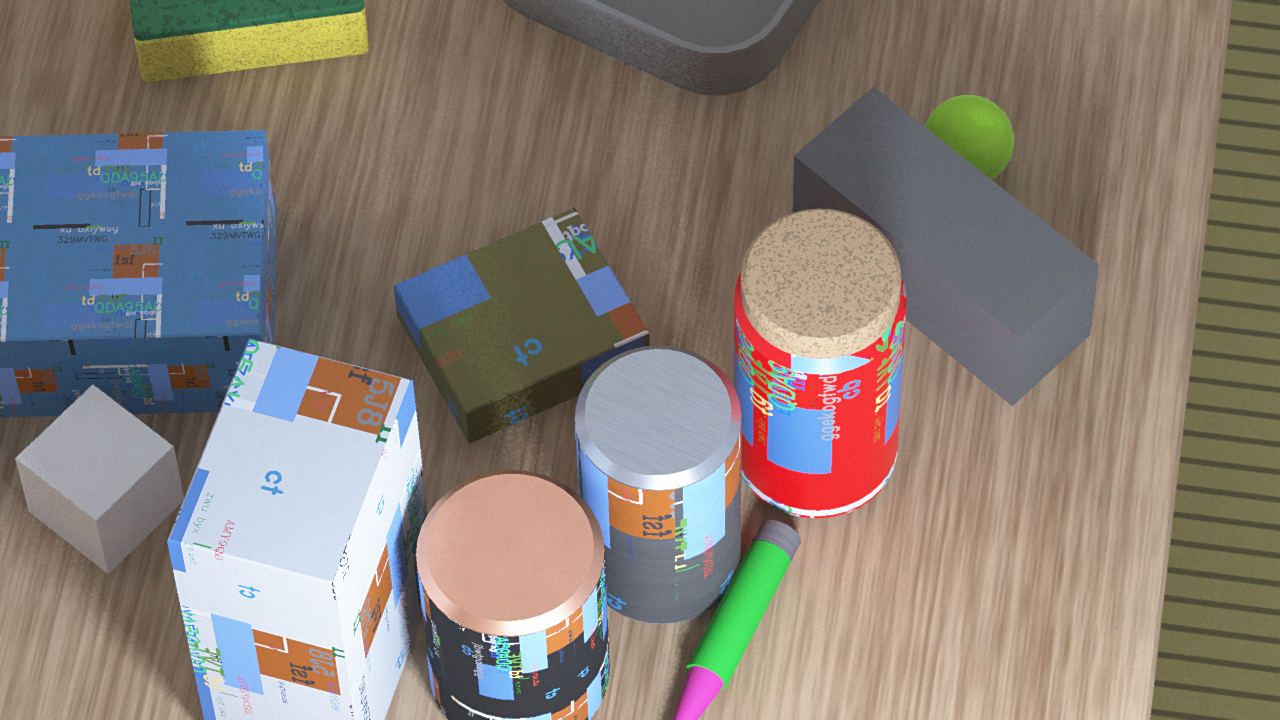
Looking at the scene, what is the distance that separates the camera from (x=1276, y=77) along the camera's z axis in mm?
3014

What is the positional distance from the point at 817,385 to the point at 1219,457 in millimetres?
992

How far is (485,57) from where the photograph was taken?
84.48 inches

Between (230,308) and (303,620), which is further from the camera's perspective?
(230,308)

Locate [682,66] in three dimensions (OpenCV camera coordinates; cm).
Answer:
(1.9, -12.9, 212.0)

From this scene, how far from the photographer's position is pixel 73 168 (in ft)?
6.701

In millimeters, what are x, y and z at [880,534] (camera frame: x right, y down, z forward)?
(101, 73, 2019)

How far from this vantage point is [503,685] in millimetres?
1915

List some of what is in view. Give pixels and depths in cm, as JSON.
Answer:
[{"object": "box", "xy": [518, 323], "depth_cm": 204.3}, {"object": "jar", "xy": [819, 362], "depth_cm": 191.4}]

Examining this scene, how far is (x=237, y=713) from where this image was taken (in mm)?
1948

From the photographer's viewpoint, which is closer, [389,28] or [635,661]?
[635,661]

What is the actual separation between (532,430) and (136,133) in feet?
0.690

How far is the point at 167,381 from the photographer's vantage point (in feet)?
6.663

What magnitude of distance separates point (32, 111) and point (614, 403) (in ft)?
1.194

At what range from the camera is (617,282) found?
205.3 cm

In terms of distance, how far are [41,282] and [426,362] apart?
16.8cm

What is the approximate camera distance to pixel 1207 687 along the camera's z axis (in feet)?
9.177

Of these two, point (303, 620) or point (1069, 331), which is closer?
point (303, 620)
